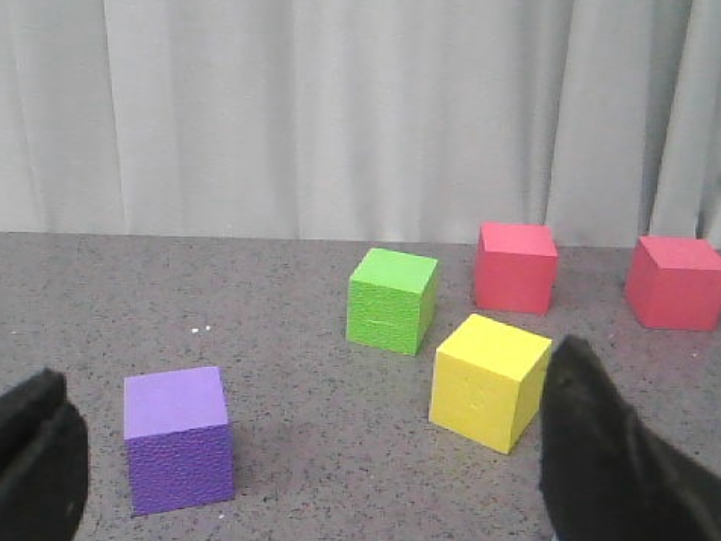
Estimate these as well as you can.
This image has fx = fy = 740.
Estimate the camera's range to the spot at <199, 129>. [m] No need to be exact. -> 0.73m.
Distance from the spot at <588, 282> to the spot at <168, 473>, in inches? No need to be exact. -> 18in.
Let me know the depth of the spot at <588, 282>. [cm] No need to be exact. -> 73cm.
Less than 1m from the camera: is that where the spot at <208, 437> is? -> Yes.
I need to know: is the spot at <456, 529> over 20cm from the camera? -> Yes.
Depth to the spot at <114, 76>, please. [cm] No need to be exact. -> 71cm.
